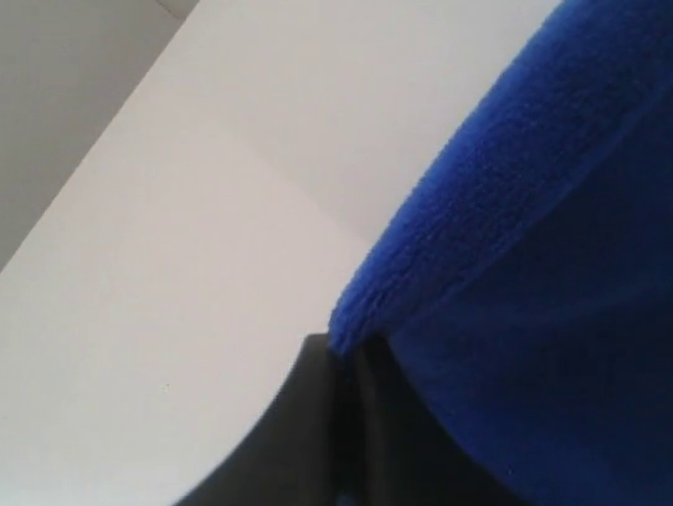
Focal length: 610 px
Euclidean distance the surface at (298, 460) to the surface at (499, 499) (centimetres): 2.4
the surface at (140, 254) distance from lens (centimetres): 33.8
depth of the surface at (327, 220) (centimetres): 28.2
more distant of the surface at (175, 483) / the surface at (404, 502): surface at (175, 483)
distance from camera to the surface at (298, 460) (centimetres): 7.6
